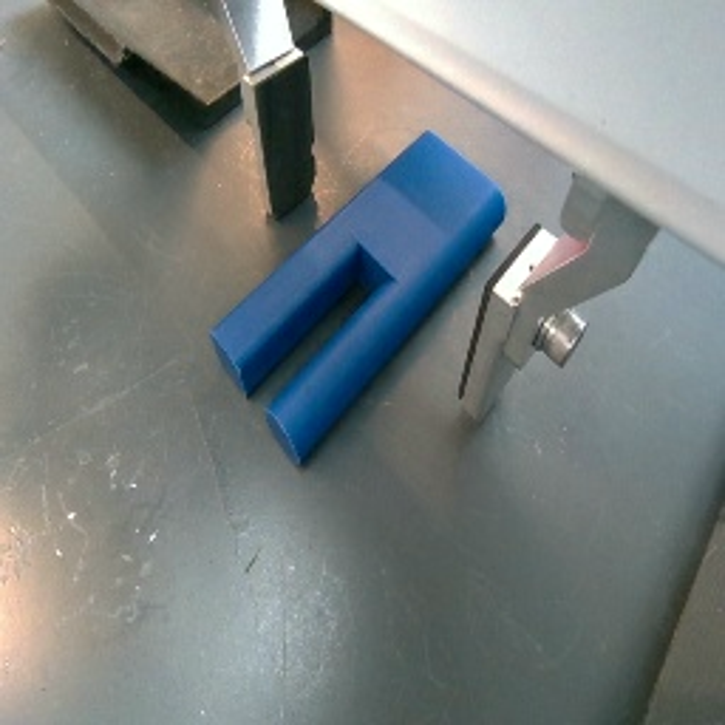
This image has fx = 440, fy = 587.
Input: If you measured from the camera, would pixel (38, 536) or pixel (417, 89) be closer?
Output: Pixel (38, 536).
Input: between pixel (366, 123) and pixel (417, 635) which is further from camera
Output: Pixel (366, 123) is the farther one.
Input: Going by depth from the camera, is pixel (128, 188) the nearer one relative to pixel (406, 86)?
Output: Yes
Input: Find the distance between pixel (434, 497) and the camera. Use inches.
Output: About 5.0 inches from the camera.
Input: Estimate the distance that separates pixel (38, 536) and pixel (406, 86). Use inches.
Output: Straight line: 7.5 inches.
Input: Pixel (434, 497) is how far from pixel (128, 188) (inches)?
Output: Close to 5.7 inches.
